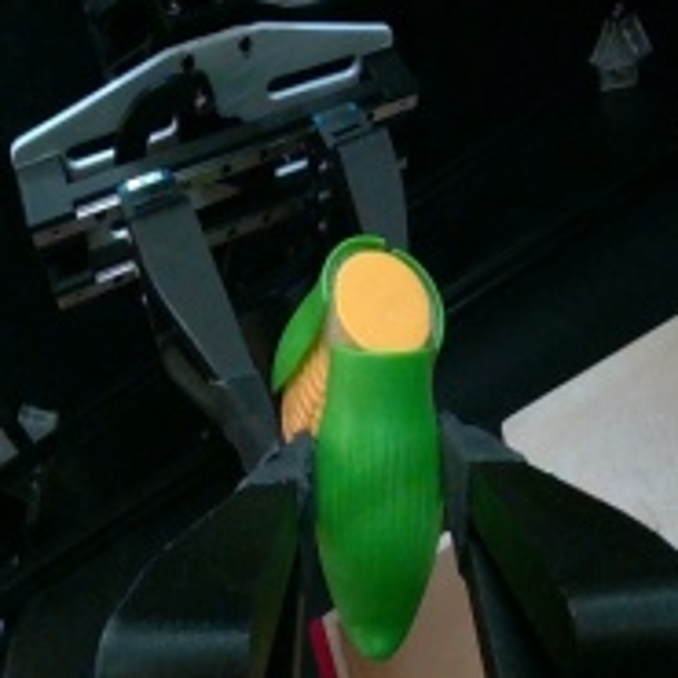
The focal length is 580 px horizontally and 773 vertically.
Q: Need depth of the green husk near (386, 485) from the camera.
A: The green husk near (386, 485) appears at a camera distance of 0.123 metres.
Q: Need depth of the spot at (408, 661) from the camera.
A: The spot at (408, 661) appears at a camera distance of 0.261 metres.
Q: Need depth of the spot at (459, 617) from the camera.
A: The spot at (459, 617) appears at a camera distance of 0.257 metres.
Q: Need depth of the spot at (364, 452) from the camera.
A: The spot at (364, 452) appears at a camera distance of 0.123 metres.
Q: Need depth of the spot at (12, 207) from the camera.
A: The spot at (12, 207) appears at a camera distance of 0.588 metres.
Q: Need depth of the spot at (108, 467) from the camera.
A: The spot at (108, 467) appears at a camera distance of 0.601 metres.
